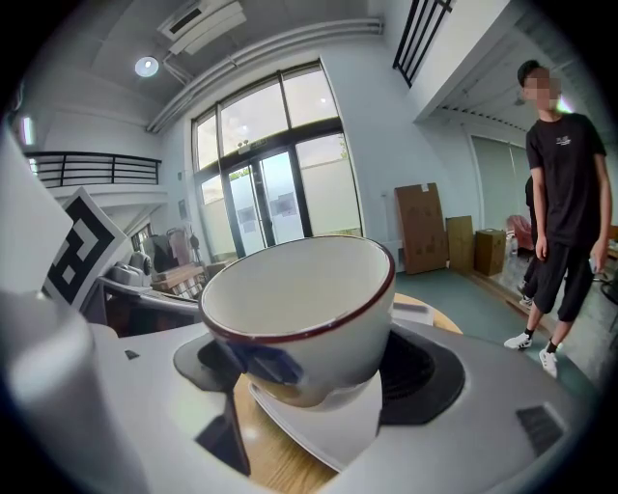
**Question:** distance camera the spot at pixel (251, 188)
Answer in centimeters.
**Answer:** 264.0

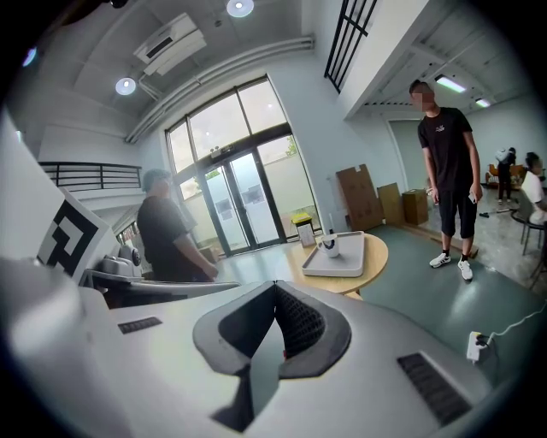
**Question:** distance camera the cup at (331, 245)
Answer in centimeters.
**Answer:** 55.1

